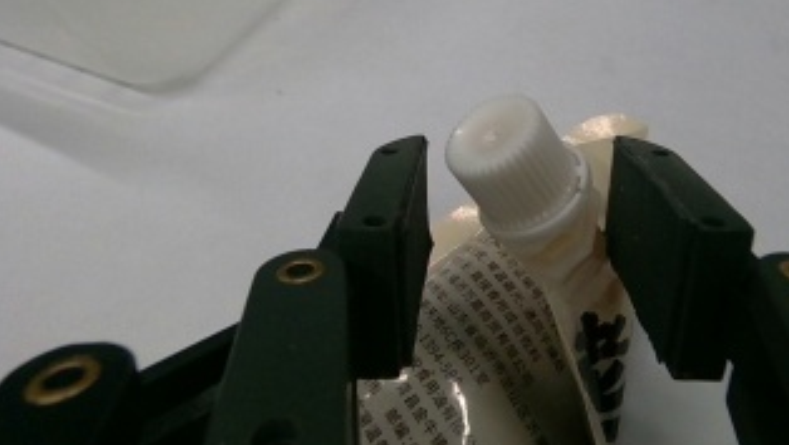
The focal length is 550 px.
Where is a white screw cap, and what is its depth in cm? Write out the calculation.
Position in the image: (521, 174)
Opposite edges: (479, 204), (556, 139)
Span in the image = sqrt((556 - 479)^2 + (204 - 139)^2) = 101 px
True span: about 1.6 cm
Distance from the camera = focal length * true span / span in the image = 550 * 1.6 / 101 = 8.7 cm
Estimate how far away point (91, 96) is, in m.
0.199
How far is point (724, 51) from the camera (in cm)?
18.0
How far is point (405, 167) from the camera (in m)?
0.089
